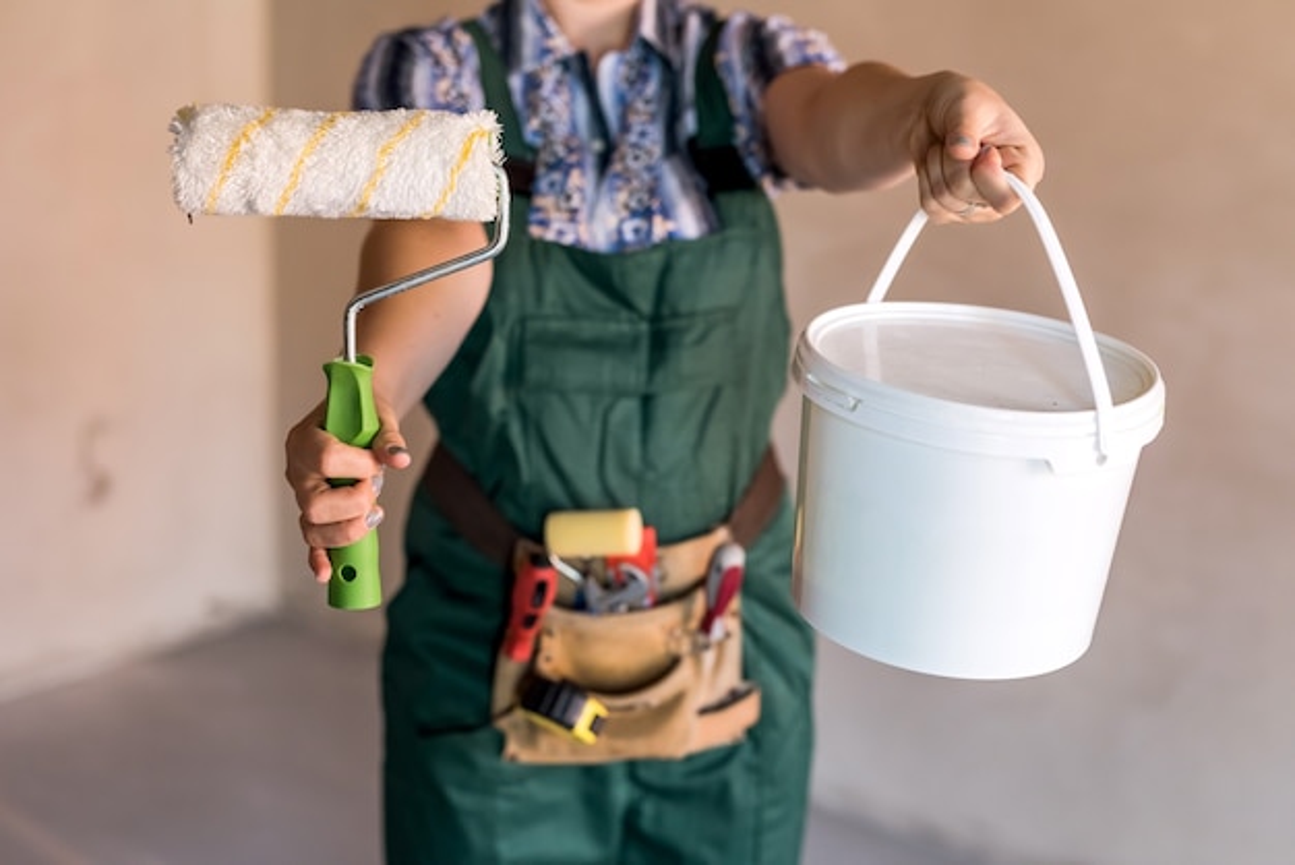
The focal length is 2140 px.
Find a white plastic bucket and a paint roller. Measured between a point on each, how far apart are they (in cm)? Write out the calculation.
White plastic bucket: pixel (962, 476), depth ≈ 130.6 cm
Paint roller: pixel (344, 189), depth ≈ 125.3 cm
Gap in the image plane ≈ 40.6 cm
Depth gap = 130.6 − 125.3 = 5.3 cm
Total distance = √(gap in the image plane² + depth gap²) = √(40.6² + 5.3²) = 40.9 cm
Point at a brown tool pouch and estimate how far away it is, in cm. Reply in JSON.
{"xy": [623, 646], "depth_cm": 177.7}
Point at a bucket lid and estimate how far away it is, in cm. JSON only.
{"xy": [975, 381], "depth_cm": 136.5}
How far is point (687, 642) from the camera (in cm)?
178.7
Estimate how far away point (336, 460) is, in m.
1.264
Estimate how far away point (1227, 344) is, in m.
2.075
